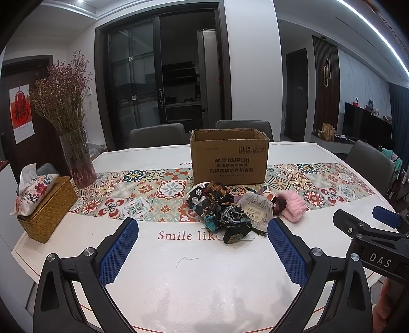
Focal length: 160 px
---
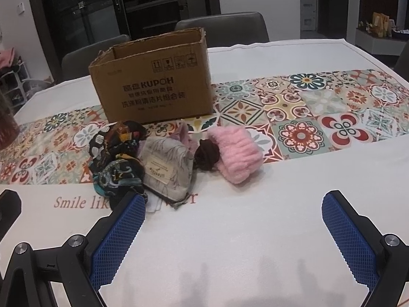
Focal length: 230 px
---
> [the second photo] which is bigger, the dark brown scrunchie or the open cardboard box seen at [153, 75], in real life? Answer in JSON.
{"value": "open cardboard box"}
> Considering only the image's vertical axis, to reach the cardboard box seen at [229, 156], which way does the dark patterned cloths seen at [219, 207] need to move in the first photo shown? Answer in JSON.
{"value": "up"}
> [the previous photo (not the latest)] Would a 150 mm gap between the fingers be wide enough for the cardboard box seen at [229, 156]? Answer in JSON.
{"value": false}
